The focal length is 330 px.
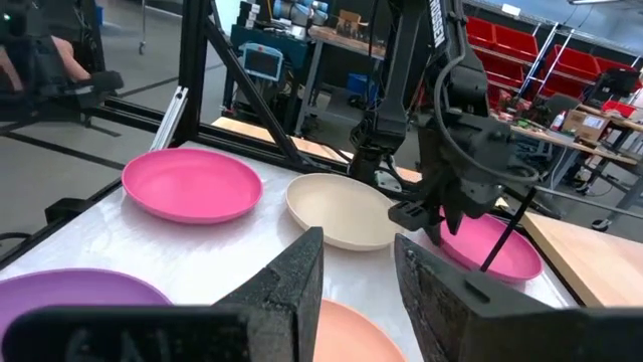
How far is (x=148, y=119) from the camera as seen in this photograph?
0.622 metres

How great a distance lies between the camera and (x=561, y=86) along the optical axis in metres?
3.399

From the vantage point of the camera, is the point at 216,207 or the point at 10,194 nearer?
the point at 216,207

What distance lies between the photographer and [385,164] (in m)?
0.655

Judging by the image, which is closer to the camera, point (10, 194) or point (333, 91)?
point (10, 194)

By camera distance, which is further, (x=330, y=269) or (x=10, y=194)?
(x=10, y=194)

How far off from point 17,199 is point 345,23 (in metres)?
2.380

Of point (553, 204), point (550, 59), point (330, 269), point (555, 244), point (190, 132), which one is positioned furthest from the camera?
point (550, 59)

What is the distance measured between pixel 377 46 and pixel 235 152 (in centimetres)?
32.5

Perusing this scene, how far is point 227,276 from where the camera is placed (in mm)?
366

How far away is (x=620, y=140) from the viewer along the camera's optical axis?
9.626 ft

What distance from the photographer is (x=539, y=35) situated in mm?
3380

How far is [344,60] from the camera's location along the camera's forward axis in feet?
10.083

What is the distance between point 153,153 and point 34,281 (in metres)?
0.250

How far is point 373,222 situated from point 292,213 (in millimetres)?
142

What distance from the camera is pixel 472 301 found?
6.0cm

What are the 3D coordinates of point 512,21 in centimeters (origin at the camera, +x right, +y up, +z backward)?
(196.3, 165.5, -332.2)

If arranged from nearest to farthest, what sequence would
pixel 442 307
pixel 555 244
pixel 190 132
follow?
pixel 442 307
pixel 555 244
pixel 190 132

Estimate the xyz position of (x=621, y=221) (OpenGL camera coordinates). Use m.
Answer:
(2.594, -0.339, -2.797)

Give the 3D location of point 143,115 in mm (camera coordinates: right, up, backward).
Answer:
(-351, 132, -634)

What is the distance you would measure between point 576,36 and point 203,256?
4485mm

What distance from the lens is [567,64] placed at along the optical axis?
335.9 cm

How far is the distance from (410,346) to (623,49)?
4.790 m
